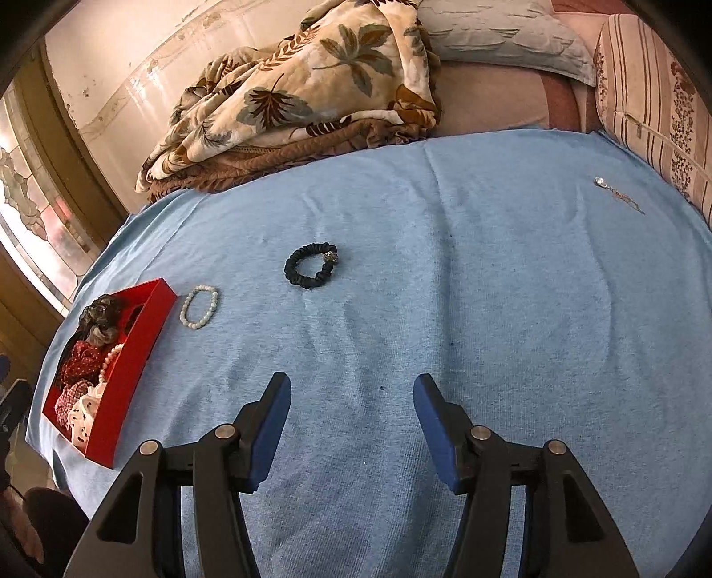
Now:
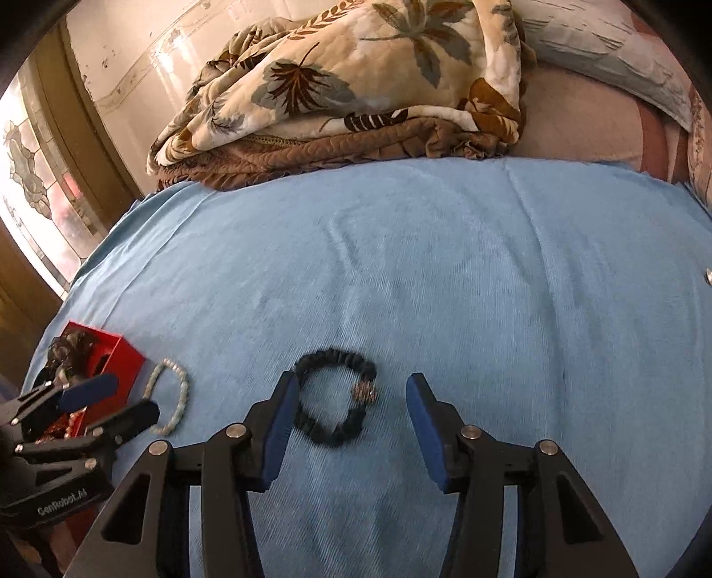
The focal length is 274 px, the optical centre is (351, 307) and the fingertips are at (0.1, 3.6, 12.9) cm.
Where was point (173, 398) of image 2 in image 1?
[206, 304]
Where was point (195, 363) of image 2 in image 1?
[221, 282]
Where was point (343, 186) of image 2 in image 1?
[309, 175]
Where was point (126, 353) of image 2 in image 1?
[163, 292]
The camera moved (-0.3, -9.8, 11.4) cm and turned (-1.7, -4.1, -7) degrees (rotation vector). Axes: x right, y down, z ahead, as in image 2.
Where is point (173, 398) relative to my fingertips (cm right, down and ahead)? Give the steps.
Same point in image 1: (206, 304)
Lens distortion: too large to triangulate
Depth ~ 17.0 cm
Right of the camera ~ -13.7 cm
Down from the camera ~ 7.1 cm
Offset = (right, down, depth) - fingertips = (-13.7, 7.1, 17.0) - (0.1, 3.6, 12.9) = (-13.8, 3.5, 4.1) cm
If I closed now, would that point be between the fingertips? no
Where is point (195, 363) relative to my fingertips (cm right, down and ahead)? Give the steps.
Same point in image 1: (221, 282)
Lens distortion: too large to triangulate
Depth ~ 18.8 cm
Right of the camera ~ -12.3 cm
Down from the camera ~ 4.5 cm
Offset = (right, down, depth) - fingertips = (-12.3, 4.5, 18.8) - (0.1, 3.6, 12.9) = (-12.4, 0.9, 5.9) cm
If I closed now, would that point be between the fingertips? no
